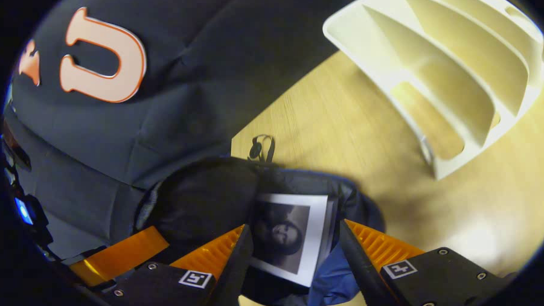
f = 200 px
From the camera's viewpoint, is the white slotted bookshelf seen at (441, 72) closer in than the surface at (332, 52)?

yes

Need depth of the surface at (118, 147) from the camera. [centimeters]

51 centimeters

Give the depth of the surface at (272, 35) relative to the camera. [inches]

13 inches

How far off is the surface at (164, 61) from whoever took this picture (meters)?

0.33 meters

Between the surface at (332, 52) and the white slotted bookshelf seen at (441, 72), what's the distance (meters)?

0.31 meters

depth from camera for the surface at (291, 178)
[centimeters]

32 centimeters

